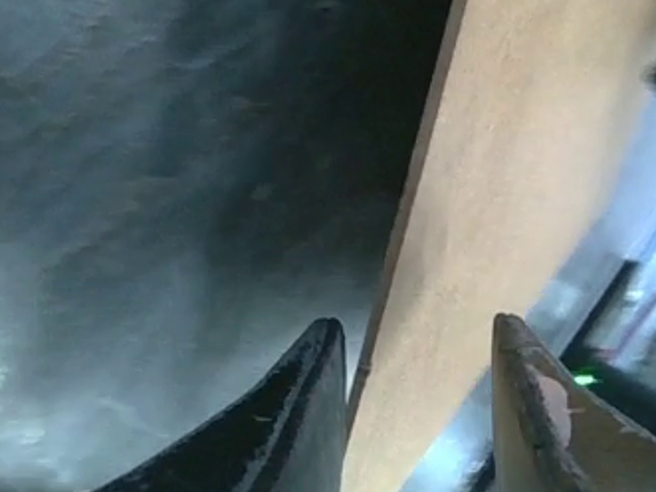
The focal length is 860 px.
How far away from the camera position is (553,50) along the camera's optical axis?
182mm

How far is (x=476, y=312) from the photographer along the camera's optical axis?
0.217 m

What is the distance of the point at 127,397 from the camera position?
0.164 meters

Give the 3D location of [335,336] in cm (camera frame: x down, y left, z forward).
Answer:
(1.3, -0.2, 12.9)

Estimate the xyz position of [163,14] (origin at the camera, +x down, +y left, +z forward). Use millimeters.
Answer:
(-33, 23, 126)

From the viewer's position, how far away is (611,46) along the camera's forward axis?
0.245 meters

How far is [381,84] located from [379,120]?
0.010 meters

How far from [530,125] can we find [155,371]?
0.318ft

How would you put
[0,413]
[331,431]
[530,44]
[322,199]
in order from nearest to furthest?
[331,431]
[0,413]
[530,44]
[322,199]

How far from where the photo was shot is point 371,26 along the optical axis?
17.3 cm

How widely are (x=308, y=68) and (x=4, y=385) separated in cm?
7.5

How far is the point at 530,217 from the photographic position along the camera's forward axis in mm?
236

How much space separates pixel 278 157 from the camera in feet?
0.549

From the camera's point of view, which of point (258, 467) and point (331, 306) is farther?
point (331, 306)

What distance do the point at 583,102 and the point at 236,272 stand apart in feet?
0.399

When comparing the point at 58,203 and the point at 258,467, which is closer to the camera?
the point at 258,467

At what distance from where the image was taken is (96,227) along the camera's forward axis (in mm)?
136

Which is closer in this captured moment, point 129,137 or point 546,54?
point 129,137

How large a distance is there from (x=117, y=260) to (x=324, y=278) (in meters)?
0.071

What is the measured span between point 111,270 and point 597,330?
45.7 centimetres

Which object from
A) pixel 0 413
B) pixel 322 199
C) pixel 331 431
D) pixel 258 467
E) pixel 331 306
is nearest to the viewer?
pixel 258 467

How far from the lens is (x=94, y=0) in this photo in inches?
4.55

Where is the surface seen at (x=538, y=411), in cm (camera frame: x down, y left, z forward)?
(1.8, -2.3, 9.3)
